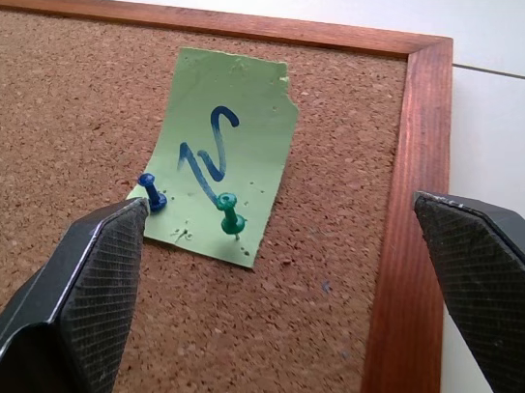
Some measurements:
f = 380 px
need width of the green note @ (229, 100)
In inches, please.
That'd be about 2.0 in.
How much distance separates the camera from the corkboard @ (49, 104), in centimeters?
Roughly 16.9 cm from the viewpoint.
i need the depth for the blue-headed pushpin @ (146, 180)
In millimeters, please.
Roughly 122 mm from the viewpoint.
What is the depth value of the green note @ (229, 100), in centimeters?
Close to 14.5 cm.
